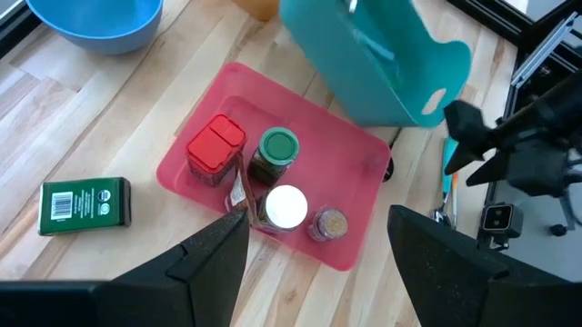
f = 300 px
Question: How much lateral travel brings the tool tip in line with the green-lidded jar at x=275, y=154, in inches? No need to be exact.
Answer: From here, 1in left.

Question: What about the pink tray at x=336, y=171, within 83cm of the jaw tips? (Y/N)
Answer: Y

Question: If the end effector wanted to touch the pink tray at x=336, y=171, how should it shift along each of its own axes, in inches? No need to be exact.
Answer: You'd move 2in right, 4in down and 13in forward.

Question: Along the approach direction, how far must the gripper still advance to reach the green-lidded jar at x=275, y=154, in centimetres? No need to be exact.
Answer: 20cm in the pointing direction.

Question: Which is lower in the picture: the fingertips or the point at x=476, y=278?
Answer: The point at x=476, y=278 is lower in the picture.

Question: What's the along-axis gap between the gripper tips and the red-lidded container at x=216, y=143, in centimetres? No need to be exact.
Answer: Around 22cm forward.

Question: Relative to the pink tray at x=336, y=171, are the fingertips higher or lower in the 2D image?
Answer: The fingertips are lower in the 2D image.

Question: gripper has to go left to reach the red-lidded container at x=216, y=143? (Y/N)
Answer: Y

